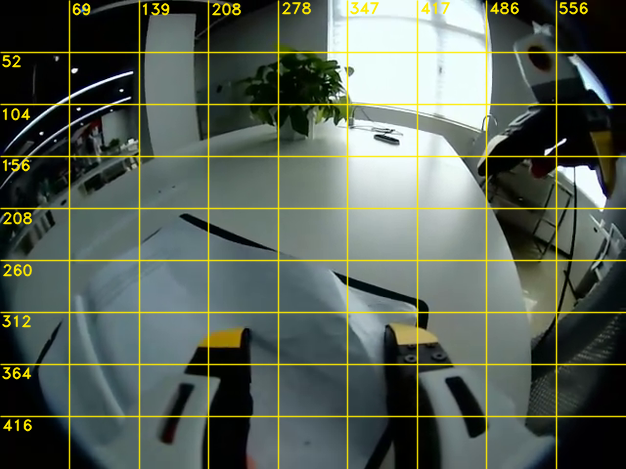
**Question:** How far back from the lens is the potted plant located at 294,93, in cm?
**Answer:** 51.5 centimeters.

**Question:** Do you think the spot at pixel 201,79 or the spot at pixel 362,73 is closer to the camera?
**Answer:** The spot at pixel 362,73.

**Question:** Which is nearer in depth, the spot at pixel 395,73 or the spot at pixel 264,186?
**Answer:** The spot at pixel 264,186.

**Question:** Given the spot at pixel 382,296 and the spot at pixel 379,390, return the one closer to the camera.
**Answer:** The spot at pixel 379,390.

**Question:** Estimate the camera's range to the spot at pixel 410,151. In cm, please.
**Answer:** 57.5 centimeters.

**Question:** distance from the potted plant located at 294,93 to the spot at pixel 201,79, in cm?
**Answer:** 332.4 centimeters.

